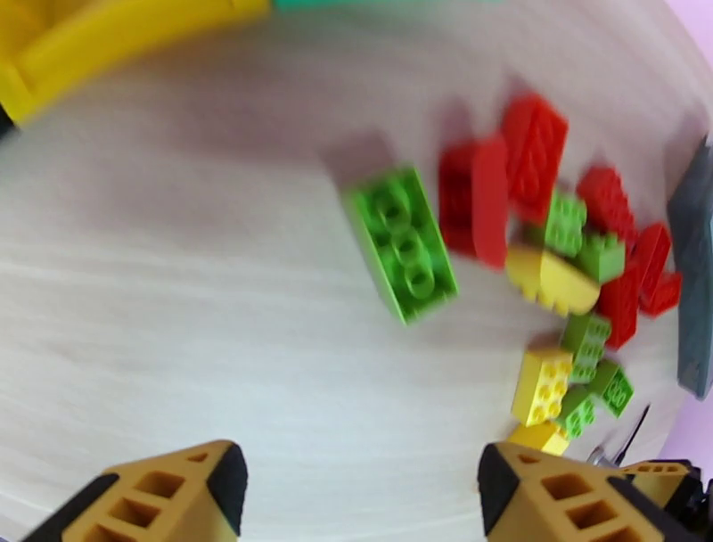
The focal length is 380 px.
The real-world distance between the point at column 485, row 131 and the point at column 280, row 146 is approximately 10.9 centimetres.
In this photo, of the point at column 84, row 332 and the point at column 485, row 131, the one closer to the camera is the point at column 84, row 332.
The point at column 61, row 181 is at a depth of 12.6 centimetres.
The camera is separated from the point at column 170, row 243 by 15.1 centimetres.
